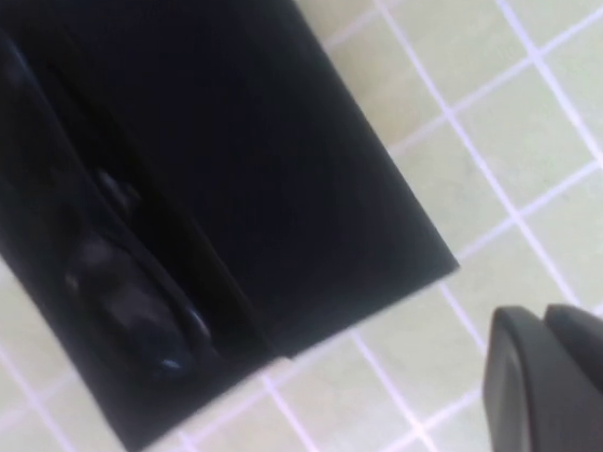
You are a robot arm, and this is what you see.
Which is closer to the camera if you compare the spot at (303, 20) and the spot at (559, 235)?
the spot at (303, 20)

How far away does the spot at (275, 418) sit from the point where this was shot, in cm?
about 26.5 cm

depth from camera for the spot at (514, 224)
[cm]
about 26.4 cm

